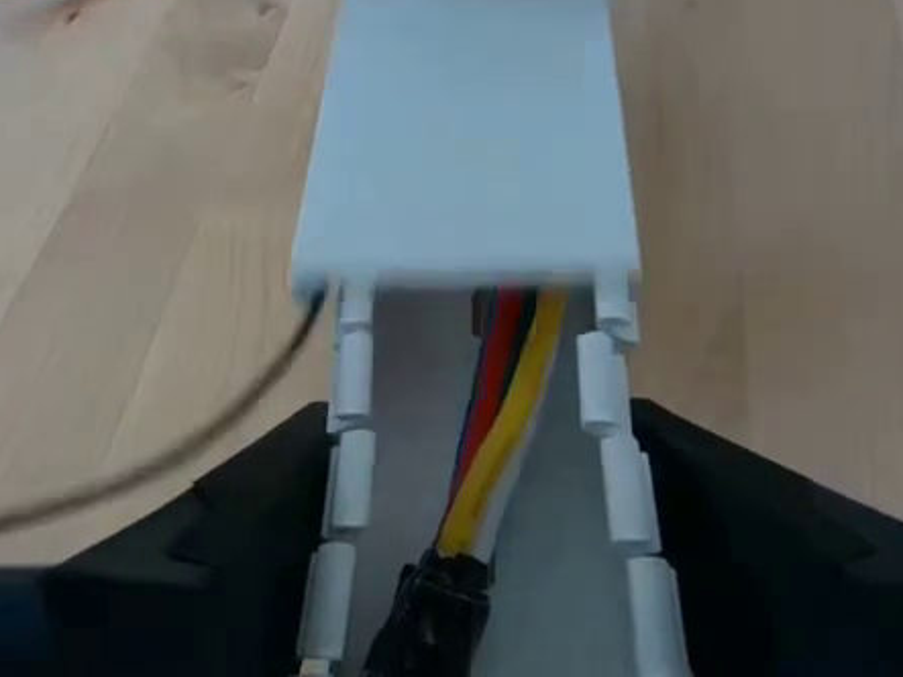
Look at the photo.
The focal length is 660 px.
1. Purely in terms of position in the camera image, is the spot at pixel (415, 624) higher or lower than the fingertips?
Lower.
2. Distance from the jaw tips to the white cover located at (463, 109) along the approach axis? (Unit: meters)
0.017 meters.
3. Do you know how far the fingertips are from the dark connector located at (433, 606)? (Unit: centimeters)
3.0 centimeters.
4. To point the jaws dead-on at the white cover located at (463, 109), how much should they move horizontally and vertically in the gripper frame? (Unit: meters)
Left 0.004 meters / up 0.050 meters.
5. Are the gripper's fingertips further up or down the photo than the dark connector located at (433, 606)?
Up.
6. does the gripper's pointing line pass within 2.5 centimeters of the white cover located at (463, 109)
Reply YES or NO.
NO.
